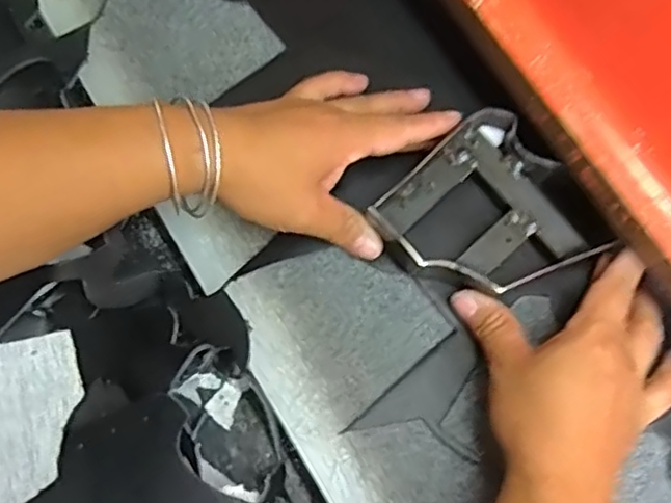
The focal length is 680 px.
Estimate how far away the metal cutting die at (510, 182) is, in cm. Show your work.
Edges: (472, 113), (602, 253)
Real span ≈ 11.4 cm
Apparent span = sqrt((602 - 472)^2 + (253 - 113)^2) = 191 px
Depth = focal length * real span / apparent span = 680 * 11.4 / 191 = 40.6 cm
